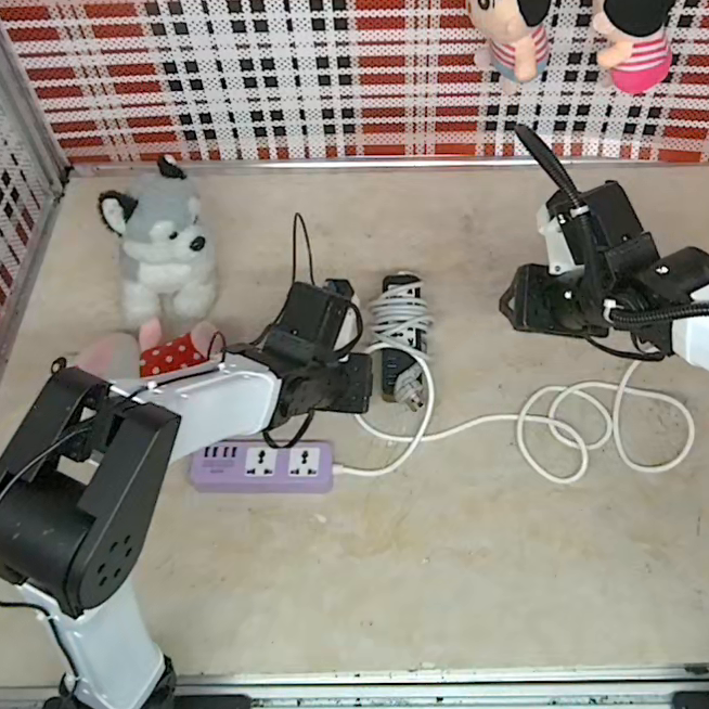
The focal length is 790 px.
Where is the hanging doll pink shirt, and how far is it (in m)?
(631, 33), 0.985 m
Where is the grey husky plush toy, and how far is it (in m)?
(167, 278), 0.997 m
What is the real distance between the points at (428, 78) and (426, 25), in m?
0.100
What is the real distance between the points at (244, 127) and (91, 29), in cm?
26.2
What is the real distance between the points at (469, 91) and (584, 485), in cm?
59.2
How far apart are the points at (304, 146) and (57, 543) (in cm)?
87.6
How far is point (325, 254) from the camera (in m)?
1.140
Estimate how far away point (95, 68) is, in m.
1.144
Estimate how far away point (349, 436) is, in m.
0.950
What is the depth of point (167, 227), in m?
0.921
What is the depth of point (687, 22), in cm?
110.0
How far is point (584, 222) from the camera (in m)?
0.679
